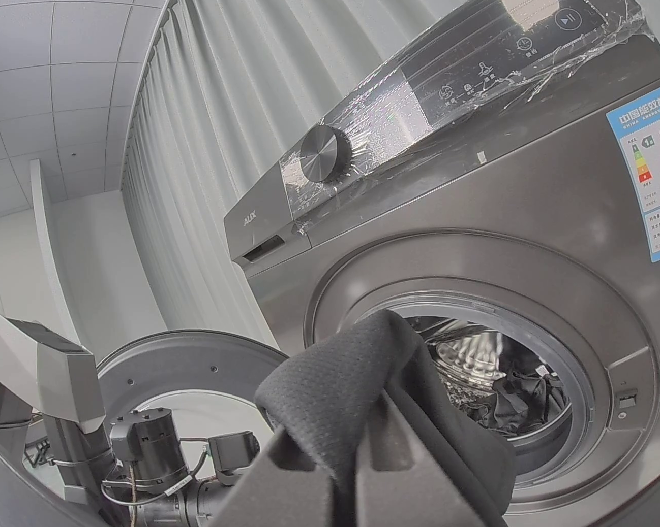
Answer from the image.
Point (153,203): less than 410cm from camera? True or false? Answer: true
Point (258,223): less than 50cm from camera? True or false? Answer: true
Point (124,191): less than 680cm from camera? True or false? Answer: true
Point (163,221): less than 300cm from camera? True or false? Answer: true
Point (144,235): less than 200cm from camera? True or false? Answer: false
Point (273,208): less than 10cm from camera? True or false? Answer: false
